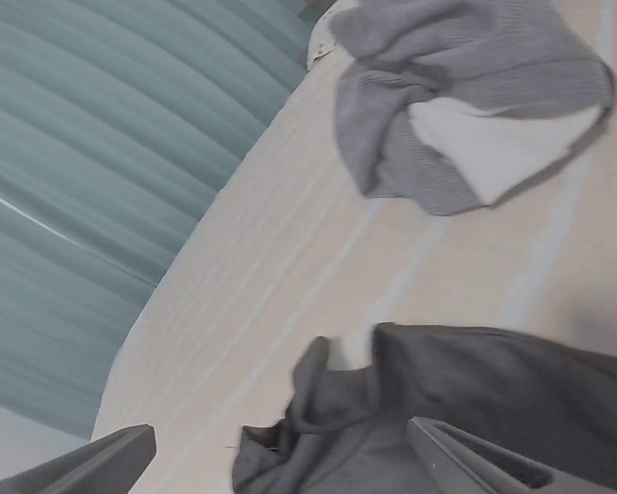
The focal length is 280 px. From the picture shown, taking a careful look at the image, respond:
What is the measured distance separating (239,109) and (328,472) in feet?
4.557

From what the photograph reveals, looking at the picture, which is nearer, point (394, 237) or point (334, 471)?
point (334, 471)

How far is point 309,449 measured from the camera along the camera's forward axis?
0.464 ft

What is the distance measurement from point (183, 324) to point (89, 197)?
1035mm

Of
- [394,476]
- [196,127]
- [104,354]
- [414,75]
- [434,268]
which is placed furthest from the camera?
[104,354]

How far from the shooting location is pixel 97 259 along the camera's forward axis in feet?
3.861

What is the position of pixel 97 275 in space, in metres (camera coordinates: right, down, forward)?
(-1.089, 0.122, 1.201)

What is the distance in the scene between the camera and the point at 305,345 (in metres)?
0.224

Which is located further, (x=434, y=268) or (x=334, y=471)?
(x=434, y=268)

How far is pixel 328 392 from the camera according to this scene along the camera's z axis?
151mm

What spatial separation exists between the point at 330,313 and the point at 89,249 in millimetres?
1421

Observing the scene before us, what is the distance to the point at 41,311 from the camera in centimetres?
110.4

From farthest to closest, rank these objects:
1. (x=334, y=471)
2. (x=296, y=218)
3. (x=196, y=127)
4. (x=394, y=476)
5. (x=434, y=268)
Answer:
(x=196, y=127)
(x=296, y=218)
(x=434, y=268)
(x=334, y=471)
(x=394, y=476)

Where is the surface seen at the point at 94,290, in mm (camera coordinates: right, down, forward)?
(-1132, 202, 1213)

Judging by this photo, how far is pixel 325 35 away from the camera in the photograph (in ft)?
2.688

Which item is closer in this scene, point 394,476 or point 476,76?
point 394,476

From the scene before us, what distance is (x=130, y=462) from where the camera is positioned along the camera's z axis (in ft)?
0.194

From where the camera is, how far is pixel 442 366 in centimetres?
12.6

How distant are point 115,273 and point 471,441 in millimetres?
1574

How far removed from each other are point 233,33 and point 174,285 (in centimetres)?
116.1

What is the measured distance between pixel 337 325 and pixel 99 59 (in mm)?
1444

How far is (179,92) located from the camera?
1101 millimetres

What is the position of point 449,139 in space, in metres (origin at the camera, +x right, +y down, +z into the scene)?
(0.093, -0.072, 0.175)
